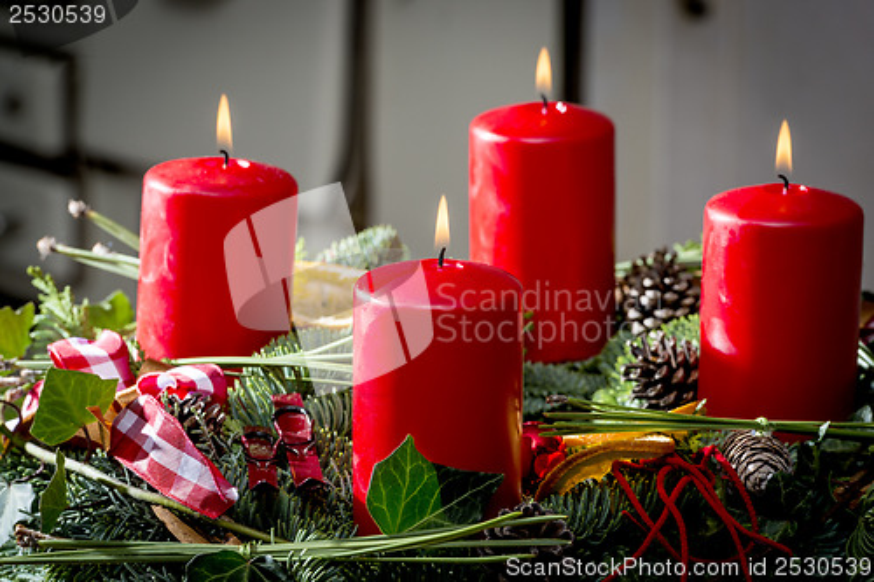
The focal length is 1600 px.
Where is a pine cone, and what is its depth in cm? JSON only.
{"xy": [532, 533], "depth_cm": 55.3}
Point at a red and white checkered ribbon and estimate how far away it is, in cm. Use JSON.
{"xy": [168, 458], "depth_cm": 57.5}
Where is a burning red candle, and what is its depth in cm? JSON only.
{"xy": [439, 371], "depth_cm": 56.0}
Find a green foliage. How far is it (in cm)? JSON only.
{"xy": [425, 491], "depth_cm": 54.8}
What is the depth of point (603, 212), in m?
0.767
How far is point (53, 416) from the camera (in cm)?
57.9
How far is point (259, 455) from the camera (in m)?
0.596
